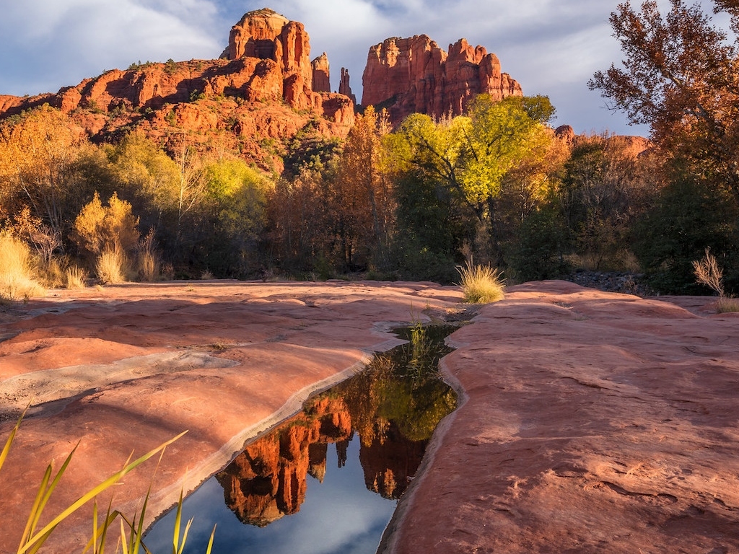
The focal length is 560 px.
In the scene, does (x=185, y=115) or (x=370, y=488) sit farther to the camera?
(x=185, y=115)

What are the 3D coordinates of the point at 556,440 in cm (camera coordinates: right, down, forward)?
(85, 76, 273)

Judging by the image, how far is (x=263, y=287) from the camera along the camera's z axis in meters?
13.7

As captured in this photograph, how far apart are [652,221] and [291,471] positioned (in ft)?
43.1

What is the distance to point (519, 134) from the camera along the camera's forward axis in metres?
23.0

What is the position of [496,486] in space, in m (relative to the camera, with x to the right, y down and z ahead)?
(0.49, 0.83, 2.29)

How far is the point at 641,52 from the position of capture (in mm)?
16931

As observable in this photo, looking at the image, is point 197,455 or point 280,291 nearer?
point 197,455

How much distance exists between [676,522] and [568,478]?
397 millimetres

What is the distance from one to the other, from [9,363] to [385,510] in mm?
2930

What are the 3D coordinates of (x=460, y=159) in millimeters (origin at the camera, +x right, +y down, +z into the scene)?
(3454, -4686, 23007)

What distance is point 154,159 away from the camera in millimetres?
29327

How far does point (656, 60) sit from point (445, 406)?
16.2 meters

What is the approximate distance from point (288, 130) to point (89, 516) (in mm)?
80766

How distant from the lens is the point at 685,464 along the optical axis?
2384 millimetres

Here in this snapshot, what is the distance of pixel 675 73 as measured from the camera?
54.6ft

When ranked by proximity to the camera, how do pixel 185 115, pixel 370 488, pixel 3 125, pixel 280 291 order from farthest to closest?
pixel 185 115 > pixel 3 125 > pixel 280 291 > pixel 370 488

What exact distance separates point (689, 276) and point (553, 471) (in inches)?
480

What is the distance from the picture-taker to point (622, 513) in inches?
78.9

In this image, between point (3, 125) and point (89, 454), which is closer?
point (89, 454)

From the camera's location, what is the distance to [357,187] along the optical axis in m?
28.5

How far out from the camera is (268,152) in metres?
69.8

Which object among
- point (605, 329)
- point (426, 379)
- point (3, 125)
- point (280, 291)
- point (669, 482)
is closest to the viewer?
point (669, 482)
